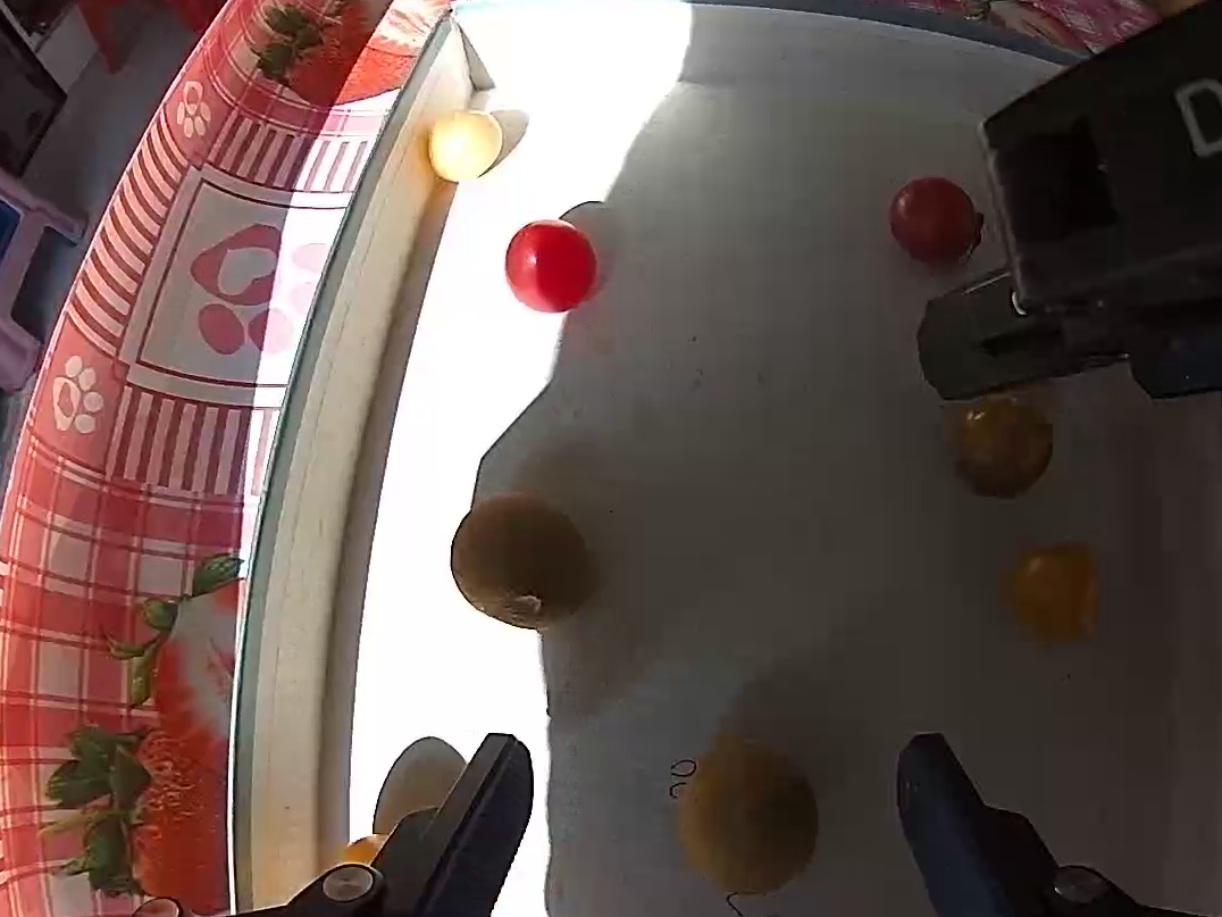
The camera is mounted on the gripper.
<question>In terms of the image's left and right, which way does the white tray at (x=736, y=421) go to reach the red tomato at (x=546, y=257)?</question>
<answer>left</answer>
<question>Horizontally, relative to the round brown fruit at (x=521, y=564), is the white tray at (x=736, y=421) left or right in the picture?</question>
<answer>right</answer>
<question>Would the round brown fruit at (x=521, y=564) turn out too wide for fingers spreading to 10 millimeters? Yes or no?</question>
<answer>yes</answer>
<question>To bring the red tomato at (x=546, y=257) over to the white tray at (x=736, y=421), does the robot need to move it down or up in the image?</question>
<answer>down</answer>
